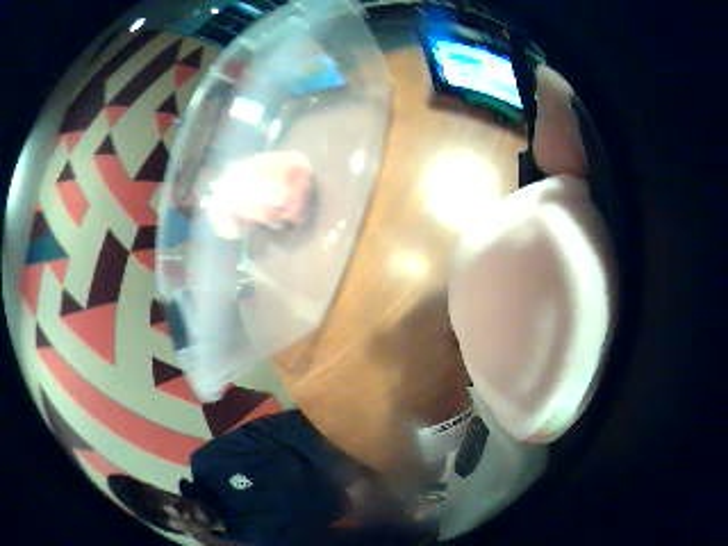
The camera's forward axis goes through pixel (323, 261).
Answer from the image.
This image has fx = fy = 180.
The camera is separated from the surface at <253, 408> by 0.875 m.
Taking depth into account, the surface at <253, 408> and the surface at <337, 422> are 1.052 m apart.
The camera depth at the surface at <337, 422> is 0.230 m.
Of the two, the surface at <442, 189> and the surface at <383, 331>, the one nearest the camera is the surface at <442, 189>.
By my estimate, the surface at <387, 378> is 0.188 m from the camera.
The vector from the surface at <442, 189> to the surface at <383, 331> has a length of 0.172 m.
